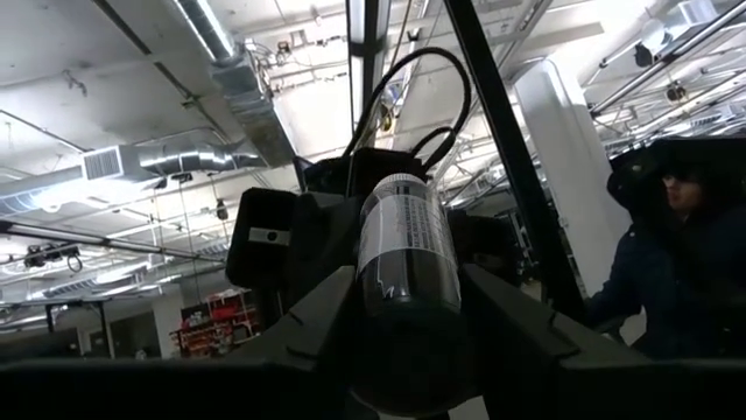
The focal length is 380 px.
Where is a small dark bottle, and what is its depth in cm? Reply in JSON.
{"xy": [413, 380], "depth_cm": 8.4}
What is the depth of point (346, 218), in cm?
18.2
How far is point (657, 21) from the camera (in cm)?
357.9
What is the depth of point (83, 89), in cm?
275.0
